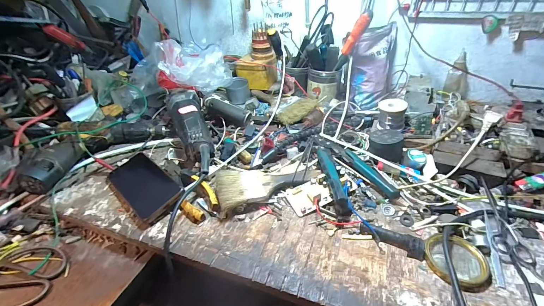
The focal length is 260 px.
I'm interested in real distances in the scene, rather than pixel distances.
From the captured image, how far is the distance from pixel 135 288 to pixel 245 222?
0.181 meters

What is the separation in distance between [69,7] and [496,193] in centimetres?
103.0

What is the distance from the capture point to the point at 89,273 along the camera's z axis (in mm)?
370

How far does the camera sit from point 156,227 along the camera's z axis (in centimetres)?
39.0

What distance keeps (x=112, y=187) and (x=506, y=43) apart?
2.750 feet

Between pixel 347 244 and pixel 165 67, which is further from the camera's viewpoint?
pixel 165 67

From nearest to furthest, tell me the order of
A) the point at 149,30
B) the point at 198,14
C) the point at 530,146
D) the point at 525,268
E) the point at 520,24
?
the point at 525,268 < the point at 530,146 < the point at 520,24 < the point at 198,14 < the point at 149,30

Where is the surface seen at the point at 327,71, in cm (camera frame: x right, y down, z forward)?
(13.1, -19.4, 61.0)

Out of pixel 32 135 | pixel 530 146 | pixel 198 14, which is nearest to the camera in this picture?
pixel 530 146

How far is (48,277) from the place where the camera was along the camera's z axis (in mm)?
360

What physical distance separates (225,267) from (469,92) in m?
0.677

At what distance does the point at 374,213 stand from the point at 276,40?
0.433 meters

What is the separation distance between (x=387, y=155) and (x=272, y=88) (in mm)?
378

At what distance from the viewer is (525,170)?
1.437ft

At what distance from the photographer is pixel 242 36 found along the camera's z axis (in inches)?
29.24

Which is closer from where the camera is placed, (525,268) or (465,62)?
(525,268)

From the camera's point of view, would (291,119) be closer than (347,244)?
No

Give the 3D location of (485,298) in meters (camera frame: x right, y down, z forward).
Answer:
(0.242, 0.166, 0.292)

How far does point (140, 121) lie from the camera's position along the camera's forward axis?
0.638m

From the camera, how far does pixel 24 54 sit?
0.694 meters

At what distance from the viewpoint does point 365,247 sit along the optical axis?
35.1 cm

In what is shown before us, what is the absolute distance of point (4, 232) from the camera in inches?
16.23

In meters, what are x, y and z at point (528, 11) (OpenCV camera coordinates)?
(0.498, -0.275, 0.501)
